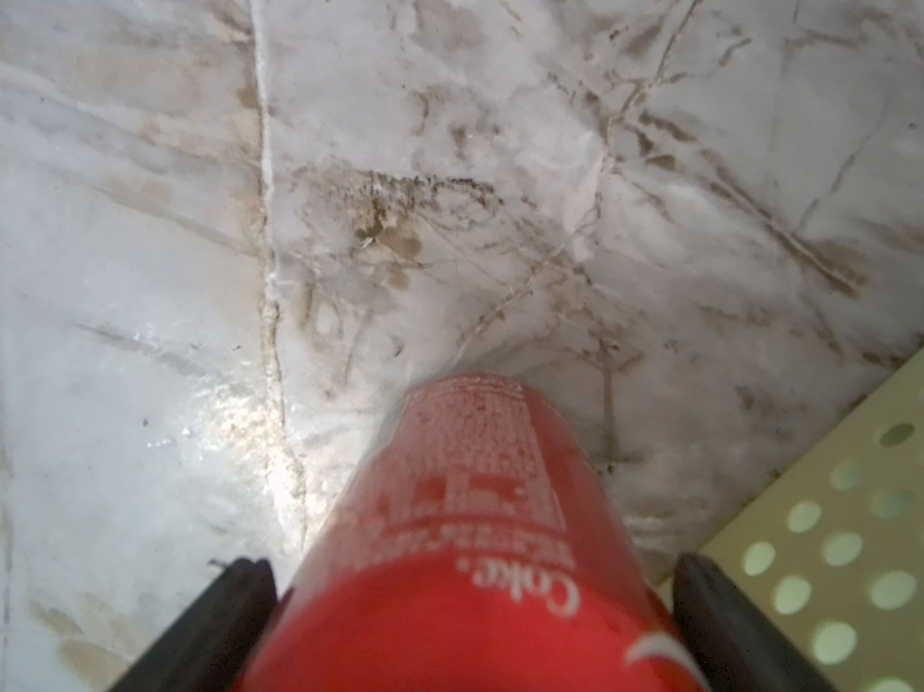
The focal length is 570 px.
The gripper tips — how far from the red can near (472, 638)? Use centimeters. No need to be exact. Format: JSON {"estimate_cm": 4}
